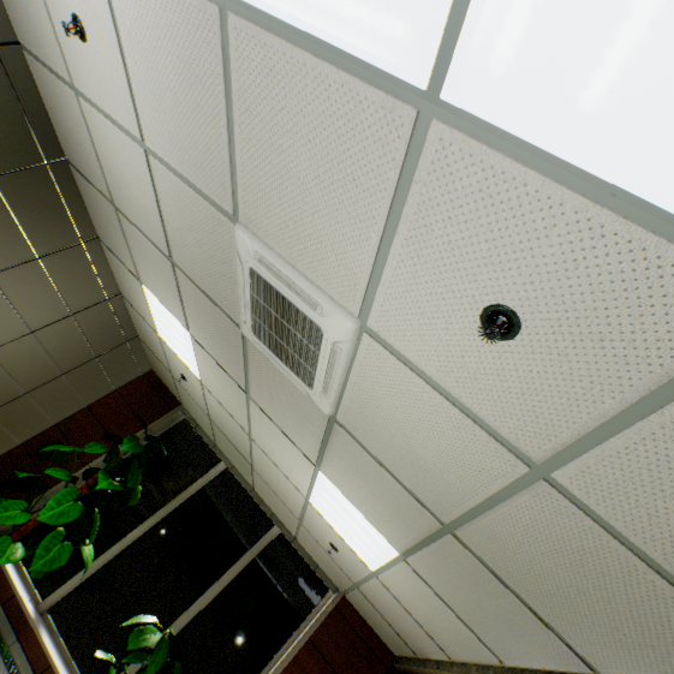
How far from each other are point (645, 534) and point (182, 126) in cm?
283

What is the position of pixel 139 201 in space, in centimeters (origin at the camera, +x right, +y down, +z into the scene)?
(-164, -112, 320)

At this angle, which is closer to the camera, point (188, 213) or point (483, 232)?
point (483, 232)

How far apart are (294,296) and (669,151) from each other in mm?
1598

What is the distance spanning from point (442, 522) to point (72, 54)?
398 centimetres

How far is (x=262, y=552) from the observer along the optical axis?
18.8 feet

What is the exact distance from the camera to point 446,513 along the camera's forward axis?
2252 millimetres

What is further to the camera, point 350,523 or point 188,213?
point 350,523

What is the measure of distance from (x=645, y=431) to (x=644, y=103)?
0.90 metres

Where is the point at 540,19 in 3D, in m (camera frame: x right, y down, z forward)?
(0.45, -0.71, 0.88)

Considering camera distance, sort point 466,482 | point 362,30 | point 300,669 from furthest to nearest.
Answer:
point 300,669 → point 466,482 → point 362,30

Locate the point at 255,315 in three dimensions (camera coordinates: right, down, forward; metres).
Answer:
(-0.56, -0.14, 2.60)

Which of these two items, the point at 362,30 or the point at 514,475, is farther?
the point at 514,475

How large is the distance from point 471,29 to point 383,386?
1.49 metres

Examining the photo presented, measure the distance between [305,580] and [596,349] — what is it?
582cm

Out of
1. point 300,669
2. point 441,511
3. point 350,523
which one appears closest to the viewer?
point 441,511

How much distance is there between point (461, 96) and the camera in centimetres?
107

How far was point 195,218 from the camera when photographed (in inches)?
104

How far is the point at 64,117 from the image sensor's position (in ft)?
11.4

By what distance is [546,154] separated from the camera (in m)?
1.01

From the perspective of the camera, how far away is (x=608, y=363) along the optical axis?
1150 mm

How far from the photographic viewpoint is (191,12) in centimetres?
166

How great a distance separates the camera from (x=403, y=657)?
4.77 meters
